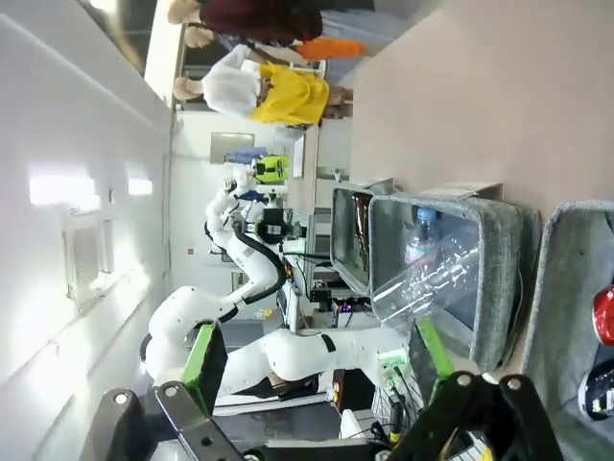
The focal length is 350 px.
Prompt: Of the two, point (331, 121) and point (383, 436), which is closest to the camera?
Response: Point (383, 436)

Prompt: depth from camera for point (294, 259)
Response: 2.62 metres

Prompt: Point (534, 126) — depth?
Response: 0.35 metres

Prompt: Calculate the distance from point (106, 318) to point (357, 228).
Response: 3.27 metres

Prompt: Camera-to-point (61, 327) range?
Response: 2.35 metres

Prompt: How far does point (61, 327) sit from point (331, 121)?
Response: 2.77 metres

